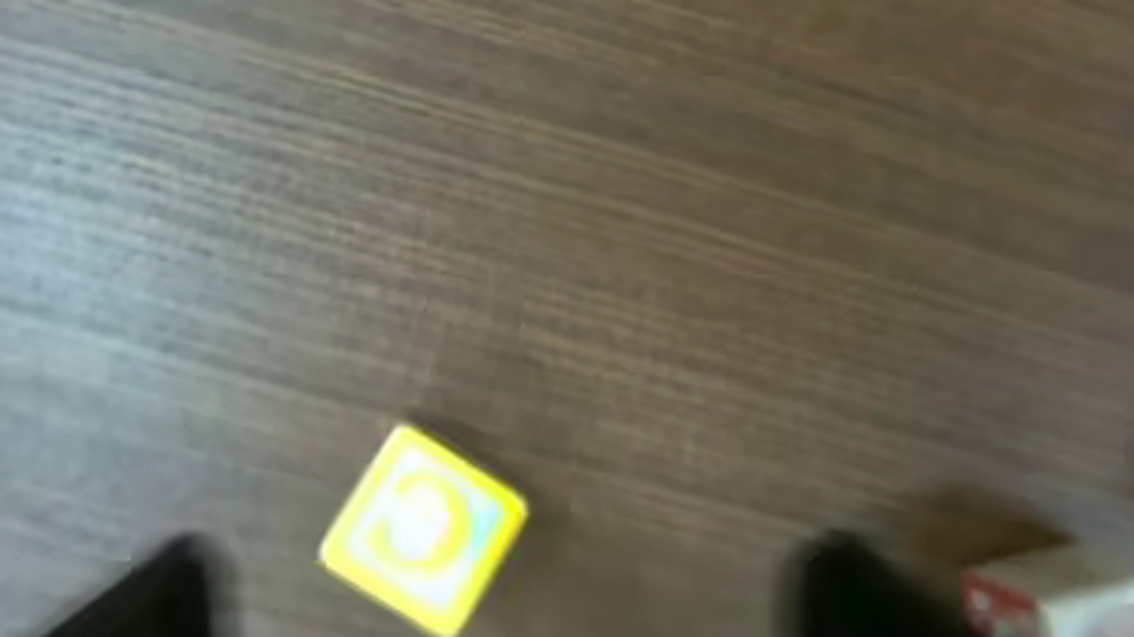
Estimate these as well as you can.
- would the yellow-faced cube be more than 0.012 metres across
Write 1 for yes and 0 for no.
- 1
